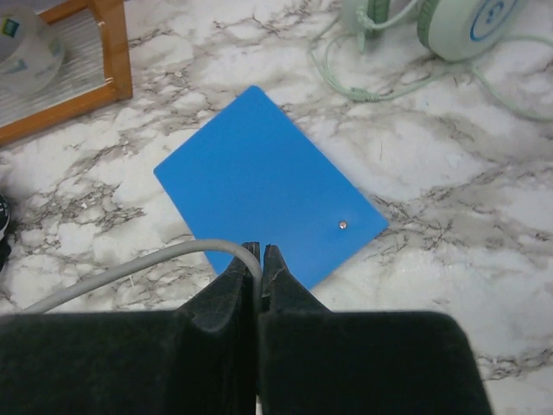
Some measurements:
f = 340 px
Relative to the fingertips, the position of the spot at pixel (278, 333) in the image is lower.
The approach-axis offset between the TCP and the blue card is 18 cm.
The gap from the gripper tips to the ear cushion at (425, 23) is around 28 cm.
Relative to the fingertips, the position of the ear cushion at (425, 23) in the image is higher.
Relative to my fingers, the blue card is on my left.
